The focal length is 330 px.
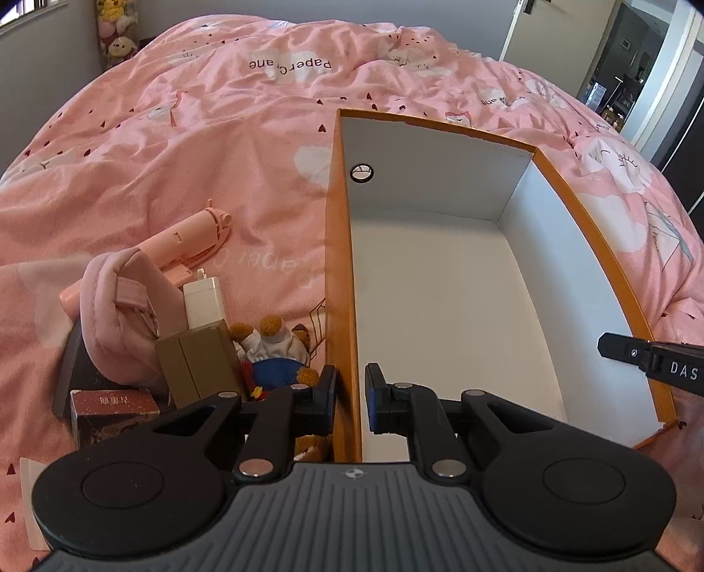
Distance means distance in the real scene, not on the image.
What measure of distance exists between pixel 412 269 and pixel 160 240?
23.2 cm

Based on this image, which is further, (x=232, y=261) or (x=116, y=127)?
(x=116, y=127)

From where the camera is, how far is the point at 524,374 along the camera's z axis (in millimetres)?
252

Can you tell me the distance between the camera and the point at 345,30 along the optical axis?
596 mm

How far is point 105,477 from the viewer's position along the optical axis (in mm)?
45

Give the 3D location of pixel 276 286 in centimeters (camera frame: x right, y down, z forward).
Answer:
(-6.7, -0.7, 28.1)

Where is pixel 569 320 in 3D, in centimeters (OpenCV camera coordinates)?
(19.0, 2.3, 24.5)

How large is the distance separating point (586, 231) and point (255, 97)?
1.614 feet

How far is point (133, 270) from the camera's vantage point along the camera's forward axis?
0.17 m

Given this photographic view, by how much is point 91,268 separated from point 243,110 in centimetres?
37.7

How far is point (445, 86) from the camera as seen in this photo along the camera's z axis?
64.6 cm

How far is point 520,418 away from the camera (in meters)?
0.08

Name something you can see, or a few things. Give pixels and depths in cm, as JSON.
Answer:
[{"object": "pink hand fan", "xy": [185, 242], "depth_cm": 25.9}, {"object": "dark red carton", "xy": [115, 409], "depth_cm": 14.6}, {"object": "small bear toy", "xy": [275, 352], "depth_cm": 21.7}, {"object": "pink pouch", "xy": [123, 308], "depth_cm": 15.2}, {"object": "white charger", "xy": [206, 299], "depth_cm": 24.7}, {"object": "olive carton", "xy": [198, 361], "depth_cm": 18.0}]

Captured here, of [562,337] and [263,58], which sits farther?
[263,58]

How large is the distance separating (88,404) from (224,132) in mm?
317

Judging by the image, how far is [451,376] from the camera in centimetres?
24.4

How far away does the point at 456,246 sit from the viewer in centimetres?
33.5

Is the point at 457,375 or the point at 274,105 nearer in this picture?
the point at 457,375
